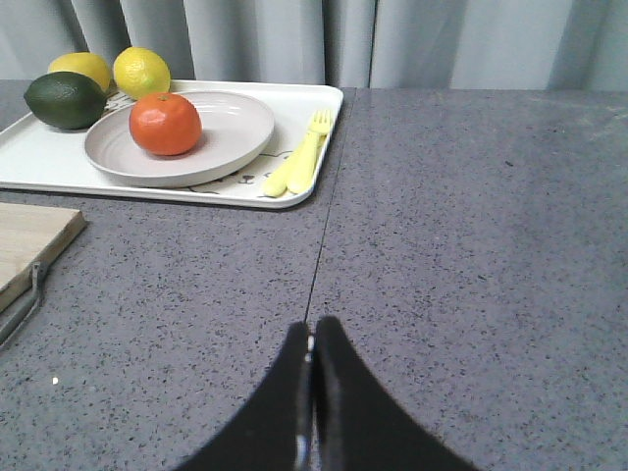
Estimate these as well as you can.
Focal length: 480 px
- How far does the spot at (49,414) sit from the spot at (17,367)? Use centimetres. Number only.
= 4.9
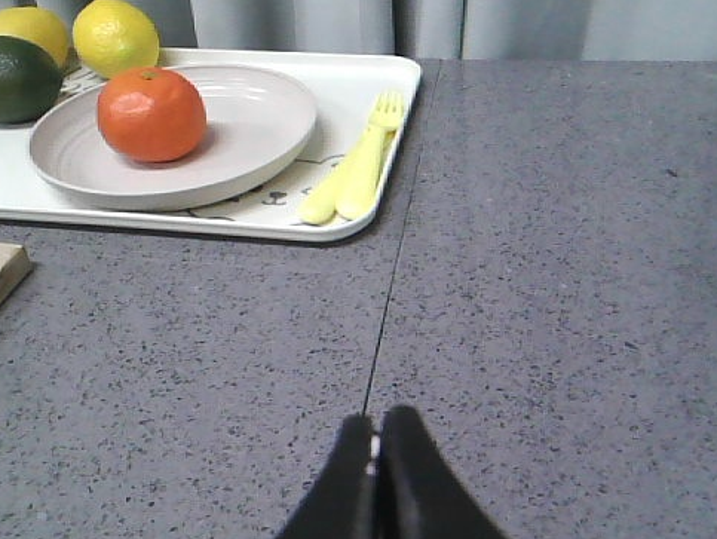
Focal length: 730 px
- How far does the spot at (613,230) sit from the spot at (9,322)? Use centimetres. Number only.
= 34.3
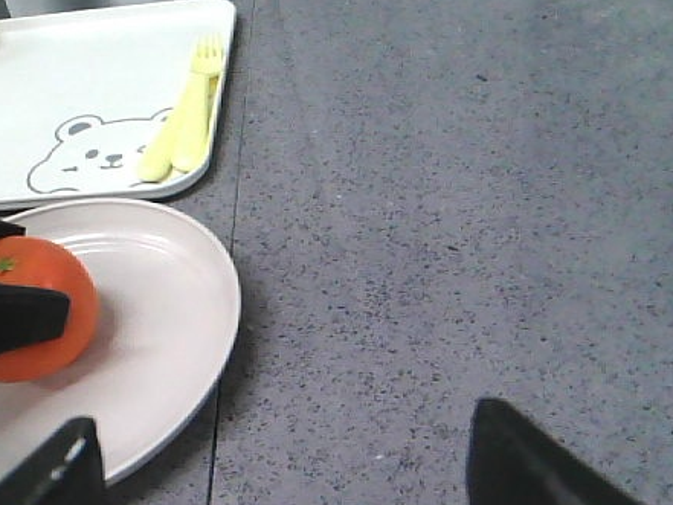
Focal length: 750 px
- How far does the spot at (119,229) sit from the spot at (530,353)? Use centimetres. Number only.
= 23.6
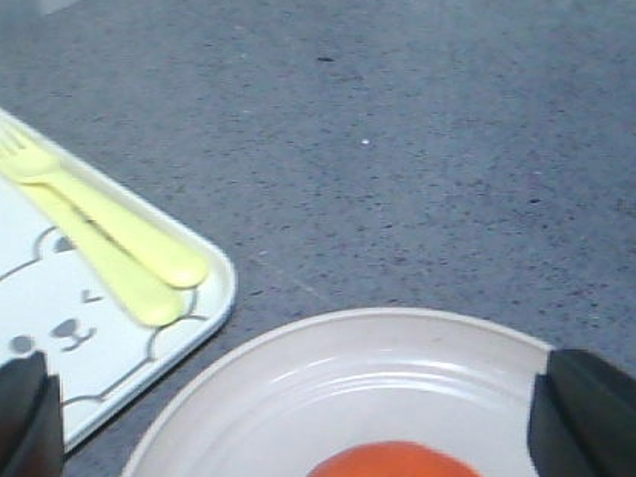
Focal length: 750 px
- How far does the spot at (447,283) sit from the spot at (613,420)? Use centimetres. Number only.
= 26.0
